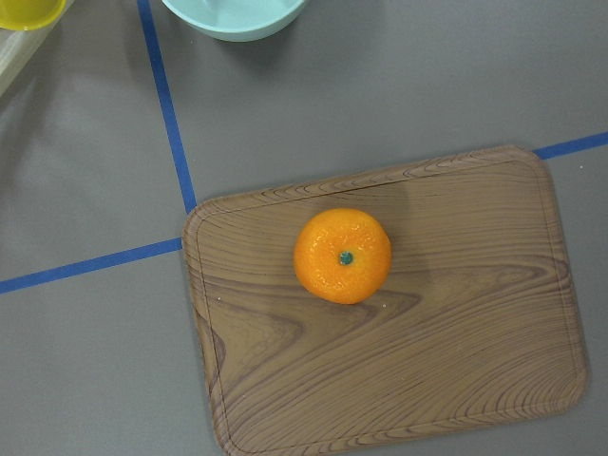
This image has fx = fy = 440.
Distance from the spot at column 542, row 299 to the spot at column 571, row 26? Use m.
~0.231 m
Determine whether the spot at column 246, row 18 is located at a distance greater than 0.2 m from the camera. Reply YES or NO.
YES
What's the distance from my viewpoint to the spot at column 521, row 185? Use m.
Maybe 0.350 m.
Depth of the spot at column 447, row 16 from the viewer? Use m.
Close to 0.372 m.
In this picture, how far from the camera is the spot at column 542, row 299? Use m.
It's roughly 0.344 m from the lens.
Give the depth of the spot at column 8, row 351 relative to the camera. Use m.
Around 0.362 m.
